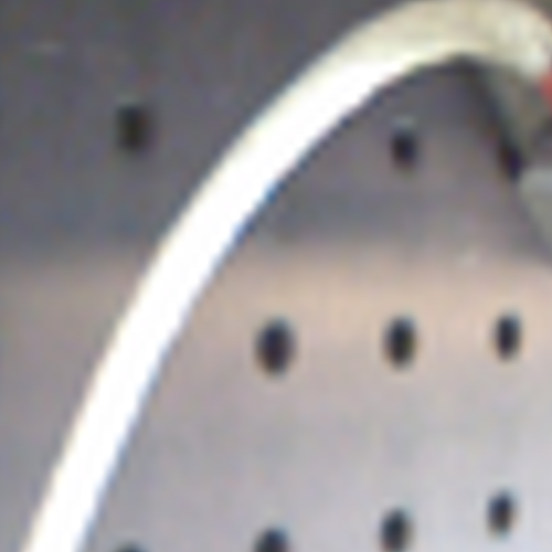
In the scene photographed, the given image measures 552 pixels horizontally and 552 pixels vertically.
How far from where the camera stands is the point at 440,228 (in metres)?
0.190

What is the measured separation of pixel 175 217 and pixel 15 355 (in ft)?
0.094

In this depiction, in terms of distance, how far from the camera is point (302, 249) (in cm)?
17.6

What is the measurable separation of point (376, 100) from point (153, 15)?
0.042m

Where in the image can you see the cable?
(164, 291)

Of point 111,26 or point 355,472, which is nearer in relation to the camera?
point 111,26

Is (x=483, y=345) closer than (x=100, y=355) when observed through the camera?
No

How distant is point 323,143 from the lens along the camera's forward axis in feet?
0.582

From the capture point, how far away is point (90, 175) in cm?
15.7

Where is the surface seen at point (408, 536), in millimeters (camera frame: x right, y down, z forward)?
(23, 34, 190)

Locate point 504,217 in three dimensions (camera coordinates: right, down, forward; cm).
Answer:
(4.1, -0.8, 19.8)

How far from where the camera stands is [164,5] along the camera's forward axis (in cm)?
16.1

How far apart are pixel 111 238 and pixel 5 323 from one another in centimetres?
1.8

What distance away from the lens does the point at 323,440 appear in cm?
17.9

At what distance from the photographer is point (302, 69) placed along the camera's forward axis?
174 mm

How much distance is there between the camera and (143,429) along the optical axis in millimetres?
163

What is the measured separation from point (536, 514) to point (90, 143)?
0.102m
